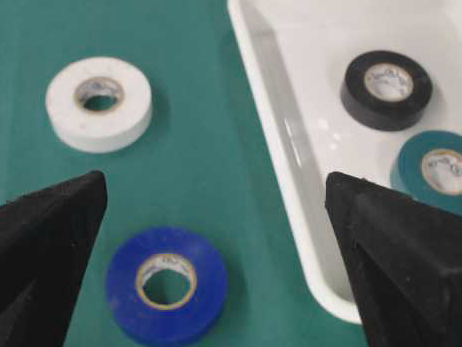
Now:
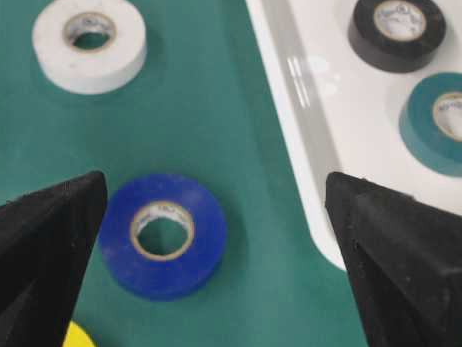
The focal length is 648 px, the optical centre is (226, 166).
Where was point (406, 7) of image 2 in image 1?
[395, 70]
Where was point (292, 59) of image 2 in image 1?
[289, 121]
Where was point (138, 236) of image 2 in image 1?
[143, 286]
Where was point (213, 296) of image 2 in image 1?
[214, 344]
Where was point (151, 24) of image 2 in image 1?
[157, 88]
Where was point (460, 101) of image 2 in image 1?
[447, 157]
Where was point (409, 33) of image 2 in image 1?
[398, 94]
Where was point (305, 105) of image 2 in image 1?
[301, 162]
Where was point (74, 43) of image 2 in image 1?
[84, 105]
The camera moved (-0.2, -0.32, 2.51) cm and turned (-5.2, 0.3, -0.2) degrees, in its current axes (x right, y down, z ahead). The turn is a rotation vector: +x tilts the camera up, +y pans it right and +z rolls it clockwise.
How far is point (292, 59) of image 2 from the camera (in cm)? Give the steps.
Same point in image 1: (289, 121)
Lens distortion: small
Without the rotation = (289, 121) rotated by (5.2, -0.3, 0.2) degrees = (286, 62)
Shift in x = 286 - 292 = -6 px, too small to triangulate
Depth ≈ 46.1 cm
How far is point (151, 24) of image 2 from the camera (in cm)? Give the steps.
Same point in image 1: (157, 88)
Lens distortion: small
Without the rotation = (157, 88) rotated by (5.2, -0.3, 0.2) degrees = (153, 27)
Shift in y = 27 - 24 = 3 px, too small to triangulate
Depth ≈ 47.1 cm
